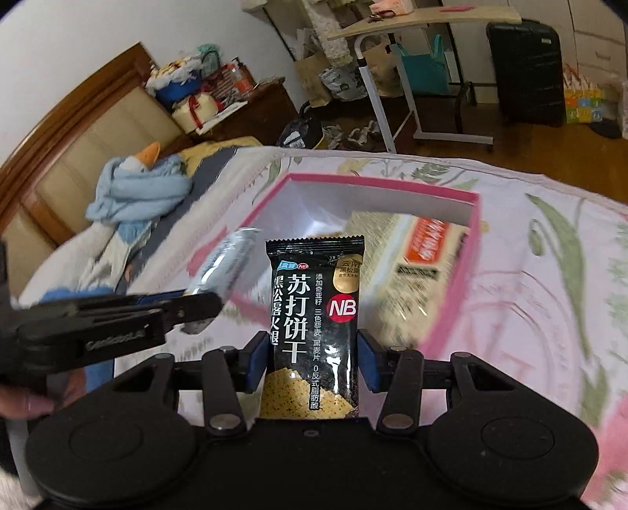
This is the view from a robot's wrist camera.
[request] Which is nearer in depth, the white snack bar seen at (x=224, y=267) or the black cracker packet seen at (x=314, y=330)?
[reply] black cracker packet
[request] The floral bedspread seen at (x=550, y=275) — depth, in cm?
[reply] 27.5
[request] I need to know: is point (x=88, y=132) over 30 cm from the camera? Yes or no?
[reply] Yes
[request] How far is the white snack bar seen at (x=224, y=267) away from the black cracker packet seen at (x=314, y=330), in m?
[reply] 0.106
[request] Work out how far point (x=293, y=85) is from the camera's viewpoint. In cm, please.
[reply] 159.5
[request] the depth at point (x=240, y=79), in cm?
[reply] 105.9
